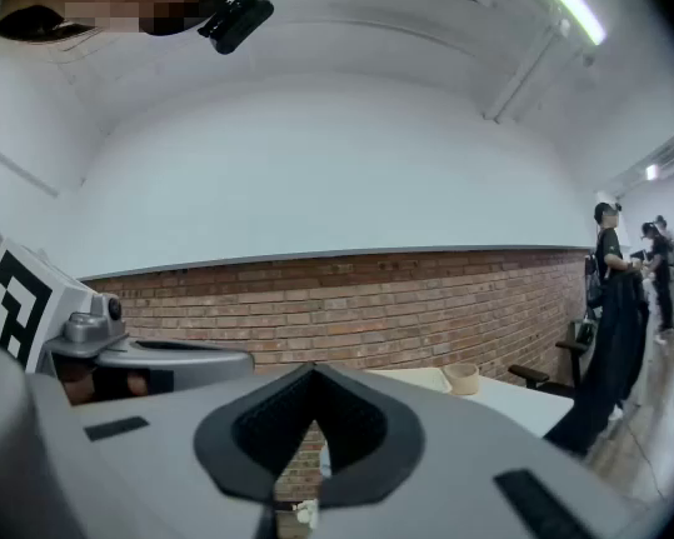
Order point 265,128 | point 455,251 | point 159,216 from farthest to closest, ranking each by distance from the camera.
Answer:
point 455,251 > point 265,128 > point 159,216

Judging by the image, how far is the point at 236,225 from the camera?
30.25 inches

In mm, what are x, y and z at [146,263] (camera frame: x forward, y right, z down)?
(689, -954, -38)

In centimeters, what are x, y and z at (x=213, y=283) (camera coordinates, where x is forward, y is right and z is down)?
(84.8, -63.1, 6.9)

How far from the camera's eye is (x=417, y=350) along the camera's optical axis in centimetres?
86.4

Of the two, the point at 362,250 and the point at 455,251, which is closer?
the point at 362,250

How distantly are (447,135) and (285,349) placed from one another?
1.701 m

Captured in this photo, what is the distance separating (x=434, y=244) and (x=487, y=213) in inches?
19.10

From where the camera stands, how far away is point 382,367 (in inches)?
32.72

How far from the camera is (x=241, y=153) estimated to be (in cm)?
81.5

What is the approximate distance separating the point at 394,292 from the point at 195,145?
1344mm

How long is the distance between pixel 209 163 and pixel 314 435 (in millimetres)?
1490

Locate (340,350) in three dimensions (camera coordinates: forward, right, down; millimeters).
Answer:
(834, 21, 377)

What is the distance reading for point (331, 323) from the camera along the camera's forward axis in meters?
0.863

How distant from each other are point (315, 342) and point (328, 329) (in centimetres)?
8.2

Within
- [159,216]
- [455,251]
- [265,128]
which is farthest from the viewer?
[455,251]

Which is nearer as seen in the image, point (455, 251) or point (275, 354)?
point (275, 354)

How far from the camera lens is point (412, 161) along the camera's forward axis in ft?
3.211

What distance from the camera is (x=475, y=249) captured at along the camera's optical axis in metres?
0.948

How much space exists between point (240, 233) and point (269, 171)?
0.337 m

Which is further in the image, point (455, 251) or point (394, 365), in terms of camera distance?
point (455, 251)

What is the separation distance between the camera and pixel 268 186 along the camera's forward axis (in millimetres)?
816

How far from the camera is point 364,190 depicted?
0.887 m
